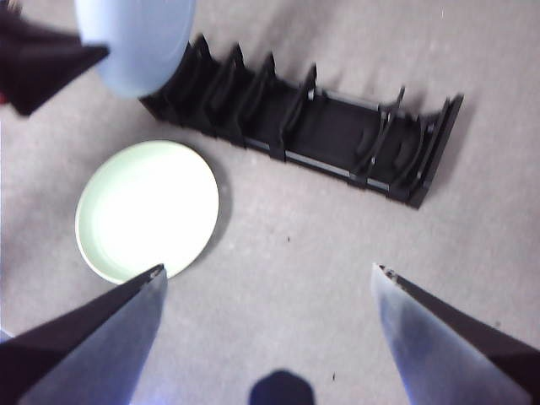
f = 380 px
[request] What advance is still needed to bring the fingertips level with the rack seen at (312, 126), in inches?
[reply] around 16.0 in
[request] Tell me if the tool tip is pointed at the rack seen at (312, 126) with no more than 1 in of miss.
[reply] no
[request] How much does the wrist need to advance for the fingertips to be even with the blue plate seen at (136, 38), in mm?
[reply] around 266 mm
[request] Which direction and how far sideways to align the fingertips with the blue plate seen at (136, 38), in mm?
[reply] 128 mm to the left
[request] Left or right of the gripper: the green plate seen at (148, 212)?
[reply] left
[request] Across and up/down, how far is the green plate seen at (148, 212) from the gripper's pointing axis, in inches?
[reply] 7.0 in to the left / 5.3 in down
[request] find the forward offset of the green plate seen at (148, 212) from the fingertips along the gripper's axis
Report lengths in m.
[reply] around 0.373 m
